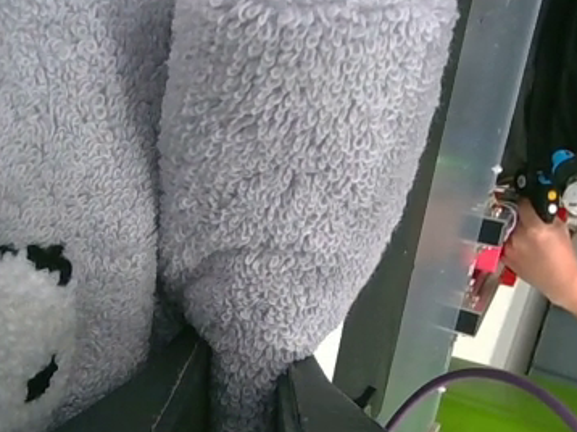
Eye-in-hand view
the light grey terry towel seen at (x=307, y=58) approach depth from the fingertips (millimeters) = 6
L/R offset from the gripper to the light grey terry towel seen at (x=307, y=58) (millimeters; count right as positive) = 12
